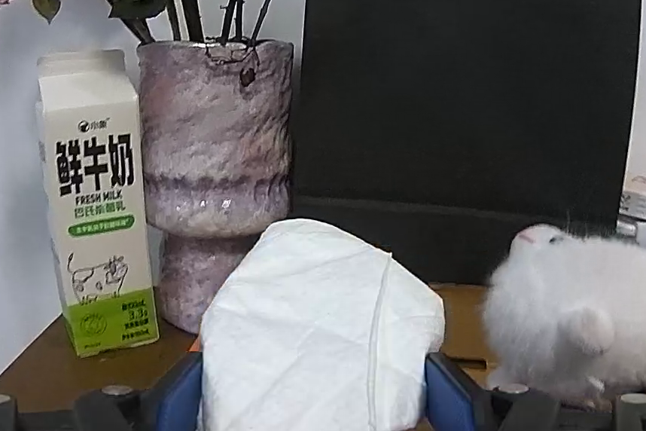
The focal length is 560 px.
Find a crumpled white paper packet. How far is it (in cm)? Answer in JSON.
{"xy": [321, 365], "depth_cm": 14.7}
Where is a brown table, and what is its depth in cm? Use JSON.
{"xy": [35, 365], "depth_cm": 40.2}
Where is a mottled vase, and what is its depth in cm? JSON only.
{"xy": [215, 169], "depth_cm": 40.7}
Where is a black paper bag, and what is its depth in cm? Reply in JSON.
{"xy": [471, 102], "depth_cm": 39.3}
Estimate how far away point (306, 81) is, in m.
0.404
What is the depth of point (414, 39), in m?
0.387
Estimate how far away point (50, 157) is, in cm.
36.8
